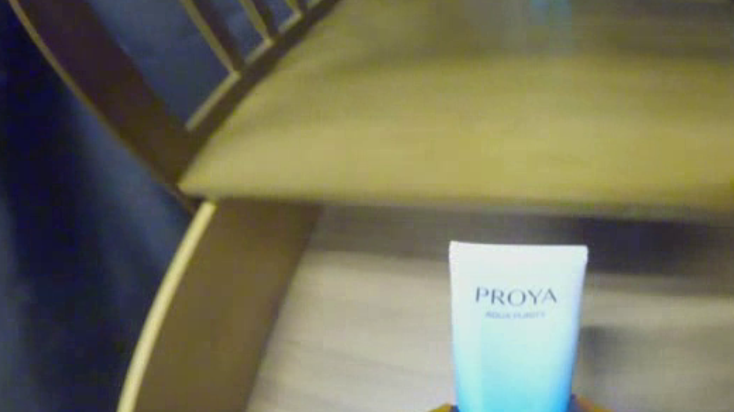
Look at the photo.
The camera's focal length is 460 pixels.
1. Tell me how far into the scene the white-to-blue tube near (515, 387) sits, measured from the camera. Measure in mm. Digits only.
116
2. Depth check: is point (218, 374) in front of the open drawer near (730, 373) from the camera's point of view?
no
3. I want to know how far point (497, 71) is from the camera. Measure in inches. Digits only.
9.3
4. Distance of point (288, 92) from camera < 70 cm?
yes
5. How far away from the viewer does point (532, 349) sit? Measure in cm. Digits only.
11.6
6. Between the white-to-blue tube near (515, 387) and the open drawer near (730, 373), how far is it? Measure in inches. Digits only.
6.5
